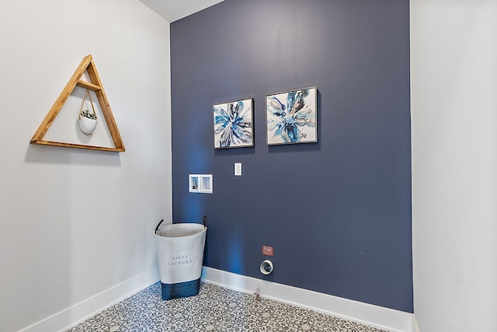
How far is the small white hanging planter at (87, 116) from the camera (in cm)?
163.1
